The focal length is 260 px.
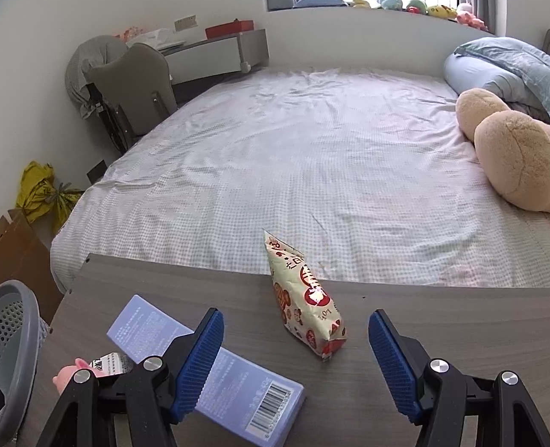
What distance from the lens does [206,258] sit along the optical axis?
37.3cm

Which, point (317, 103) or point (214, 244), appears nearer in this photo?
point (214, 244)

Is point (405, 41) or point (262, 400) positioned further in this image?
point (405, 41)

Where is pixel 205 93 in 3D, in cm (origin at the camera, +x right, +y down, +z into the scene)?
(-33.9, -62.3, 111.8)

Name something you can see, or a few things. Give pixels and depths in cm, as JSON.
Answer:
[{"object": "bed", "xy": [296, 152], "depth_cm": 55.6}, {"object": "snack bag", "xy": [305, 302], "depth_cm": 15.4}, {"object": "purple box", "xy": [232, 383], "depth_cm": 12.9}]

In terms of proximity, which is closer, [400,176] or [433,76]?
[400,176]

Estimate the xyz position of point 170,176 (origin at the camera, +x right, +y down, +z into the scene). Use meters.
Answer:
(-0.243, -0.112, 0.570)

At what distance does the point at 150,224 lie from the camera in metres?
0.453

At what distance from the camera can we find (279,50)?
4.445ft

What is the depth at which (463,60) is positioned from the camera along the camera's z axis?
0.811 metres

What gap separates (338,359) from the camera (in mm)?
159

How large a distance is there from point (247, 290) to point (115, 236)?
370 mm

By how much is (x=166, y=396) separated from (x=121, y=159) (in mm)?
863

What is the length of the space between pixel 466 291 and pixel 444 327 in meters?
0.044

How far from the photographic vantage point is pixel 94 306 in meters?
0.221

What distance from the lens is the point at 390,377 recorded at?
0.254 feet

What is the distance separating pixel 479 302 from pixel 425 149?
1.552ft

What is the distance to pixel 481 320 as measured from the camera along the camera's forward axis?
15.0cm
